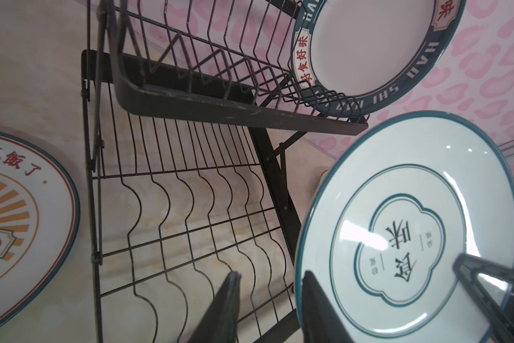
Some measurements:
1. What's the approach-axis offset to the navy lettered-rim plate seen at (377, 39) from the fingertips?
1: 21.1 centimeters
2: 48.9 centimeters
3: 32.1 centimeters
1
2. Tell me whether the hand should shift up or down, as the wrist camera sees it, to point at the navy lettered-rim plate.
1: down
2: up
2
3. How far is the fingertip position from the quatrefoil emblem?
1: 3.2 centimeters
2: 6.4 centimeters
3: 24.9 centimeters
4: 12.6 centimeters
4
4. Lateral offset direction of the navy lettered-rim plate relative to the TCP: left or right?
1: right
2: left
1
